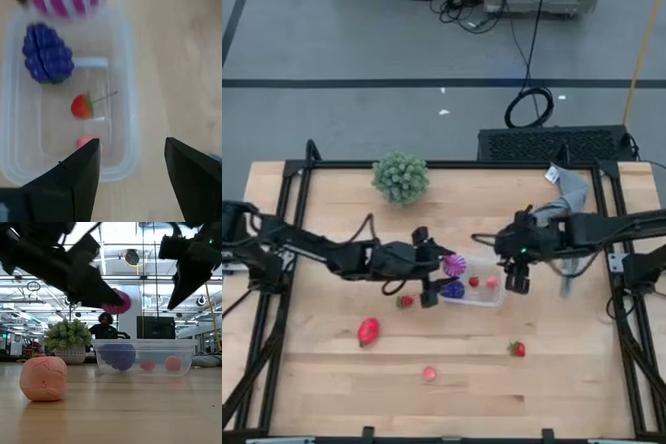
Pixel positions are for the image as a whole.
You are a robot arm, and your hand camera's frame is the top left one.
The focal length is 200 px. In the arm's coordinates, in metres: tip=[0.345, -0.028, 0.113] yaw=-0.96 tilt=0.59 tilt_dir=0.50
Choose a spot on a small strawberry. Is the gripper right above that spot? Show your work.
Small strawberry: pixel (80, 106)
Spot straight below the gripper: (114, 151)
Offset right in the picture ≈ -0.038 m
Offset up in the picture ≈ 0.046 m
Picture right, in the arm's axes = (cos(yaw), sin(yaw)) = (cos(-0.96), sin(-0.96)) = (0.574, -0.819)
Picture up, in the arm's axes = (-sin(yaw), cos(yaw)) = (0.819, 0.574)
Move = offset right * picture right + offset up * picture up = -0.038 * (0.574, -0.819) + 0.046 * (0.819, 0.574) = (0.016, 0.058) m
Goal = tip + move = (0.345, -0.028) + (0.016, 0.058) = (0.361, 0.030) m
Length of the move = sqrt(0.016^2 + 0.058^2) = 0.060 m
Lined up (within 0.02 m)? 0.060 >= 0.02, so no
